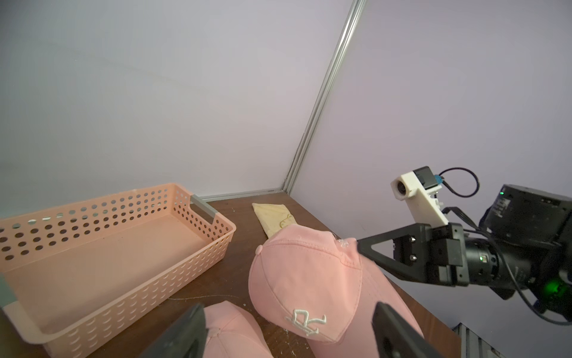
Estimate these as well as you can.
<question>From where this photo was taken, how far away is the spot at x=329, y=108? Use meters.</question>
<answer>Its depth is about 0.752 meters.</answer>
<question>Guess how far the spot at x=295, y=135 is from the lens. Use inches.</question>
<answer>Somewhere near 31.0 inches.</answer>
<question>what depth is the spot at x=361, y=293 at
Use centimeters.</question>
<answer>That's 22.3 centimeters.</answer>
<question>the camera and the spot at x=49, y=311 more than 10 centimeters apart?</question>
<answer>yes</answer>
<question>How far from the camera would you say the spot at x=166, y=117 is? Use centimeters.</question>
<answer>Depth: 45.6 centimeters.</answer>
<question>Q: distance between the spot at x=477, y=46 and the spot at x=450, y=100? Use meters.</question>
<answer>Roughly 0.114 meters in a straight line.</answer>
